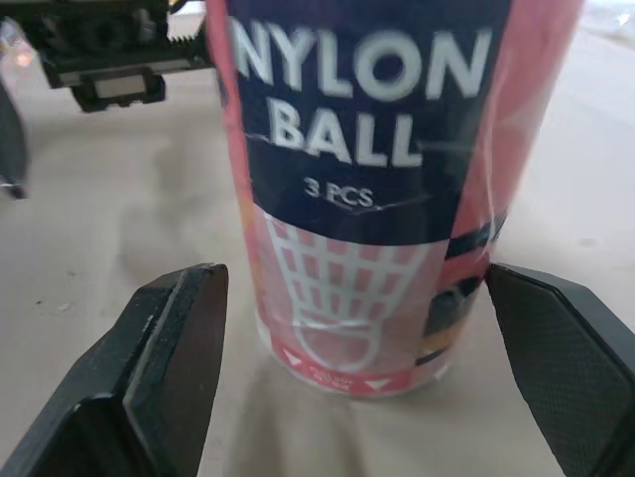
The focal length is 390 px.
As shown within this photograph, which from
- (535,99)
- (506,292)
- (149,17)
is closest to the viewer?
(535,99)

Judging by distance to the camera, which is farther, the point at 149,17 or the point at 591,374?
the point at 149,17

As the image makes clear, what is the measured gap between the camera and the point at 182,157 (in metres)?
0.195

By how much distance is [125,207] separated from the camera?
0.162 metres

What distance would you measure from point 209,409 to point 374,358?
3.8 centimetres

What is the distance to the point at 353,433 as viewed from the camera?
0.297ft

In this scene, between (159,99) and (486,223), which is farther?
(159,99)

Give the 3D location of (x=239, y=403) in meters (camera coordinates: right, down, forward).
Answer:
(-0.020, 0.040, 0.096)

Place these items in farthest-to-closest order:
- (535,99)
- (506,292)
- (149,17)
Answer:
1. (149,17)
2. (506,292)
3. (535,99)

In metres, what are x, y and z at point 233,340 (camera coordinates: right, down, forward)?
(-0.024, 0.028, 0.110)

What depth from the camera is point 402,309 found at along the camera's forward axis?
0.079 meters

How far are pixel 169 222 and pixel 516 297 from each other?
0.125 metres

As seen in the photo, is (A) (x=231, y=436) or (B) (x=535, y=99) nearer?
(B) (x=535, y=99)

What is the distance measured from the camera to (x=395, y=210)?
64mm

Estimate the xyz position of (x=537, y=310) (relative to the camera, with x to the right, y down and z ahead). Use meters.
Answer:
(0.043, 0.014, 0.076)

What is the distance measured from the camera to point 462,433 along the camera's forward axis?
0.088m

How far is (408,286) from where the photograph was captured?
0.245ft

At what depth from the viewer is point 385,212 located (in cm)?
6.4

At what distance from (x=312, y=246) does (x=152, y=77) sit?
0.130 m

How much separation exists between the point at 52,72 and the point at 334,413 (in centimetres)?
15.8

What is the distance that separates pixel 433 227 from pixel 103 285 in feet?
0.357

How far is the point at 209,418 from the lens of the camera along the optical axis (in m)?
0.084

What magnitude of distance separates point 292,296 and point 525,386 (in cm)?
5.2
